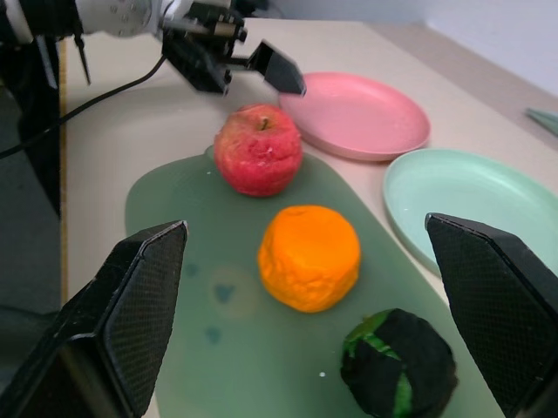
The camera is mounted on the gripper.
The spot at <207, 68> and the spot at <293, 79>: which one is nearer to the camera?
spot at <207, 68>
The spot at <432, 192> and the spot at <282, 333>: which one is nearer to the camera?
spot at <282, 333>
The spot at <245, 120> and the spot at <296, 283>: which one is nearer to the camera?
spot at <296, 283>
What distance is the spot at <398, 380> from the camera at, in meters?
0.172
